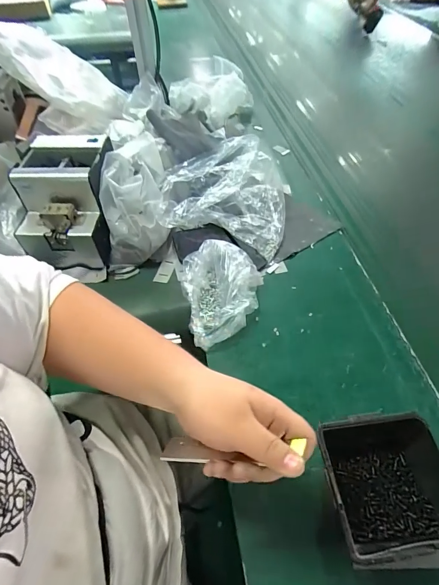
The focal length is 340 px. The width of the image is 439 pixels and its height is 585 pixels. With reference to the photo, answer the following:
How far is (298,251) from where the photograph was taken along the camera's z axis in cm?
61.1

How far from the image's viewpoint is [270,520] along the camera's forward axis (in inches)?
14.42

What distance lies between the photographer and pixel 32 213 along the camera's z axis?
0.541m

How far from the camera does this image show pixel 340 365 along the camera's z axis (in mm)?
467

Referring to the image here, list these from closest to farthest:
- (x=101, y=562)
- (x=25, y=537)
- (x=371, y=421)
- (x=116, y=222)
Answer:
1. (x=25, y=537)
2. (x=101, y=562)
3. (x=371, y=421)
4. (x=116, y=222)

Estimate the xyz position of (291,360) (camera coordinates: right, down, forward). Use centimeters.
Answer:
(10.2, 9.7, 48.1)

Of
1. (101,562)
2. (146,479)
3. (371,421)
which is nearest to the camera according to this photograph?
(101,562)

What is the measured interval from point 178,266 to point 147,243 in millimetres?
65

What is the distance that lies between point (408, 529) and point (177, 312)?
0.382 metres

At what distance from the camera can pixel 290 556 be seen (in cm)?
34.6

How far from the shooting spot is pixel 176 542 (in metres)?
0.452

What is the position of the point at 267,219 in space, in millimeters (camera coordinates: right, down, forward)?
(90, -137, 640)

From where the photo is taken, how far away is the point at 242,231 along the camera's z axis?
1.982ft

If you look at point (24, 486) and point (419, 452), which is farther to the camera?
point (419, 452)

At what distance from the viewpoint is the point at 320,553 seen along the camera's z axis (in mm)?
342

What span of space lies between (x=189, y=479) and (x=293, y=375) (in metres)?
0.267

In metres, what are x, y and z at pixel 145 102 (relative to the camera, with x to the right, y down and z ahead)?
(-0.159, -0.406, 0.727)

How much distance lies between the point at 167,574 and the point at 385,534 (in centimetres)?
25.5

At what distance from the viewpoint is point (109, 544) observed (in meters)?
0.316

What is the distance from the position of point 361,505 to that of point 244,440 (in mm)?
199

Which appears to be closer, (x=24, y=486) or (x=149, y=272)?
(x=24, y=486)

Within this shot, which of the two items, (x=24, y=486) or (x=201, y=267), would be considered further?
(x=201, y=267)

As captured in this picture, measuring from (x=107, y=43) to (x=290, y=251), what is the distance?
1758mm
